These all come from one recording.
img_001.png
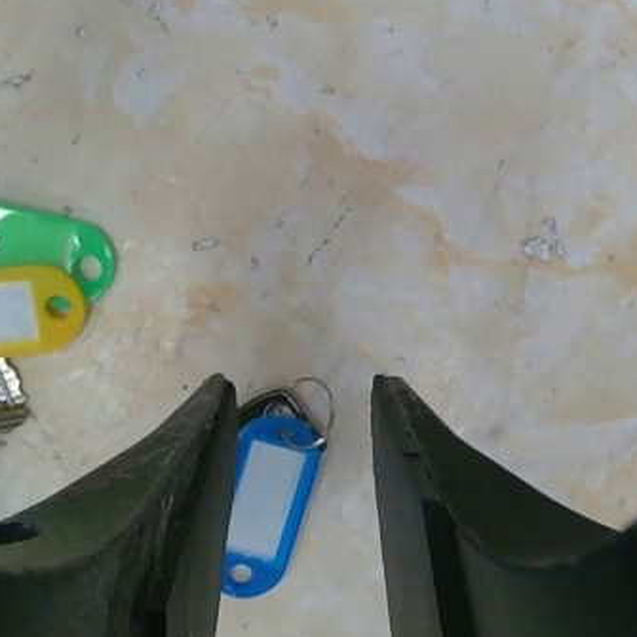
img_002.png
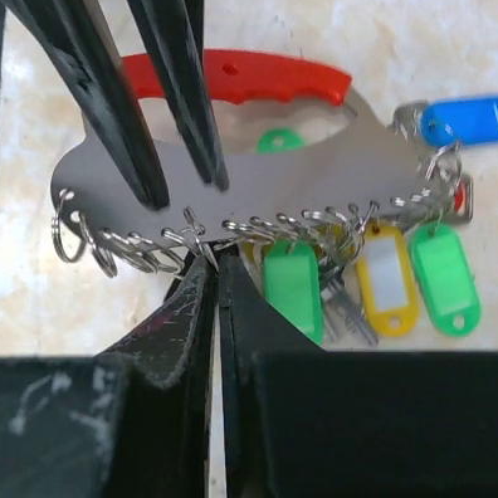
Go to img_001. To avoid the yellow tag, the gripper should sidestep right.
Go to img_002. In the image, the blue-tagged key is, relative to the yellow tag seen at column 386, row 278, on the right.
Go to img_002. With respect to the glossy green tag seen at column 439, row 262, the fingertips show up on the left side of the frame.
